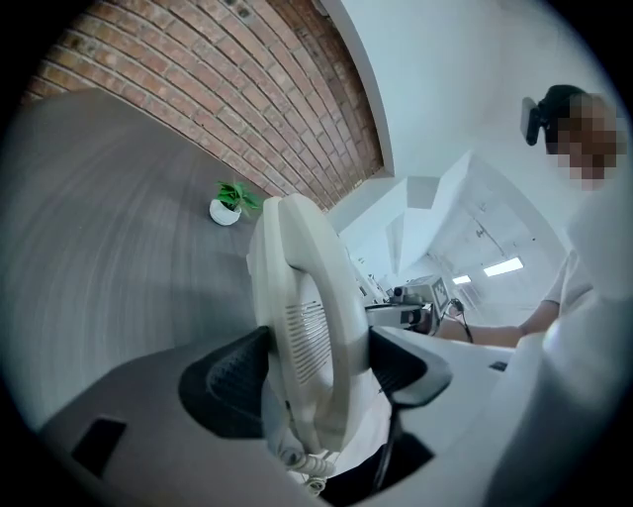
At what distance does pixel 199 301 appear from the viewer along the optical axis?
0.490ft

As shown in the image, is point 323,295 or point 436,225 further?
point 436,225

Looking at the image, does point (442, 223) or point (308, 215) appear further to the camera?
point (442, 223)

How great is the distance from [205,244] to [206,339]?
0.488 feet

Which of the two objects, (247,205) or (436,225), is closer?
(247,205)

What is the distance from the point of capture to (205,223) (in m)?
0.234

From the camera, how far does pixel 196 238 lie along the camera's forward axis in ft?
0.654

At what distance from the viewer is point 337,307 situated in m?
0.090

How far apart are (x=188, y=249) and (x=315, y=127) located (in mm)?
689

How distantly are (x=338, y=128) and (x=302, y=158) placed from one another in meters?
0.236

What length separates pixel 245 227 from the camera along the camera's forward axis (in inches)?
13.52

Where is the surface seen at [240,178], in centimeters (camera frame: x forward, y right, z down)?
(52.2, -30.6, -30.9)

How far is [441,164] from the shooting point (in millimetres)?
688

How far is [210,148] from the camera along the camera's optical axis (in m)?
0.411

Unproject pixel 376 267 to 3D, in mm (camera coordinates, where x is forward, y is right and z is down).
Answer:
(2956, 1230, 257)

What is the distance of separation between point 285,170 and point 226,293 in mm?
650

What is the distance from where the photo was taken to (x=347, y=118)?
1.816 ft

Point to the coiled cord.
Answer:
(309,462)
